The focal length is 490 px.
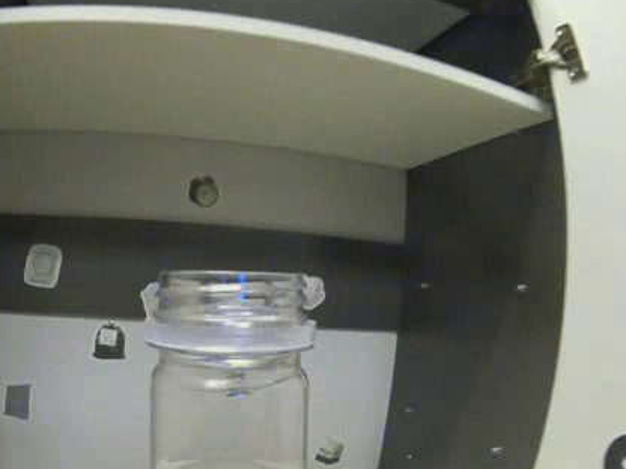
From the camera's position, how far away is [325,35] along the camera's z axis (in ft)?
1.01

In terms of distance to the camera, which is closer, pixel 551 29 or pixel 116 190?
pixel 551 29

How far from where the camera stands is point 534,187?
380 mm

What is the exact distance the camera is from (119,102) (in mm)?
396

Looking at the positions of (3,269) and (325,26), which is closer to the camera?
(3,269)

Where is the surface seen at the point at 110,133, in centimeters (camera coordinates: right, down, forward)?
(-20.7, -13.1, 47.1)

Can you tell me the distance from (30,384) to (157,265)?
196mm

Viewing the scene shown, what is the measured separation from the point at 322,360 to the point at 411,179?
266mm

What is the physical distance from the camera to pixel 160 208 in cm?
48.0

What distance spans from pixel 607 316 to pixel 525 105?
0.20 metres

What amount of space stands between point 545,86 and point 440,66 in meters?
0.11

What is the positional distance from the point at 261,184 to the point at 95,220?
0.18 meters

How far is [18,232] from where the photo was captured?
0.42 m

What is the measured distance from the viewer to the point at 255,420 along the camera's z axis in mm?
100

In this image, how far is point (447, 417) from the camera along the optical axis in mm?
433

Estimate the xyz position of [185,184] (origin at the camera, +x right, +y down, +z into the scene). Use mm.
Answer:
(-131, -63, 492)

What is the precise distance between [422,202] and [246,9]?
12.57 inches

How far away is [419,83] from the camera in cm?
35.0

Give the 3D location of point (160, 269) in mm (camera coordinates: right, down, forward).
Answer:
(-154, 38, 470)

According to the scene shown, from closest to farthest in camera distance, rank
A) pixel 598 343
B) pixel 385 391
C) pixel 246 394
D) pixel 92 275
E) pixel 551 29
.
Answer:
pixel 246 394
pixel 598 343
pixel 551 29
pixel 92 275
pixel 385 391

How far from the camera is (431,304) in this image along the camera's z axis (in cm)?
50.3

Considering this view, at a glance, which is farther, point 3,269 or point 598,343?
point 3,269

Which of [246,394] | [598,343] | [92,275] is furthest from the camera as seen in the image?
[92,275]
